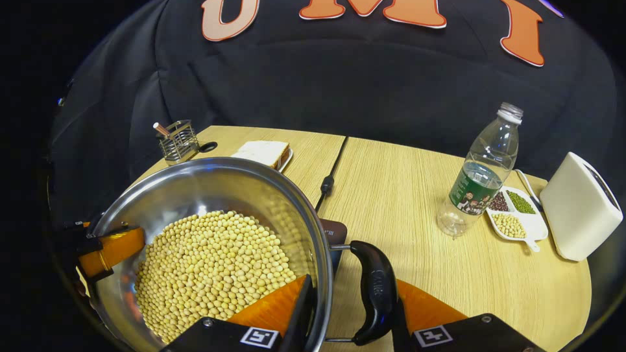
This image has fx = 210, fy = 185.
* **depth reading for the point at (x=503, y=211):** 24.9 centimeters
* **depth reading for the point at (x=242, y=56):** 48.9 centimeters
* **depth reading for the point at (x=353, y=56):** 43.4 centimeters
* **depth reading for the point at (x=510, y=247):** 19.7 centimeters
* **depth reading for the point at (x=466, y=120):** 42.0 centimeters
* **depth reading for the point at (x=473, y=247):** 22.2 centimeters
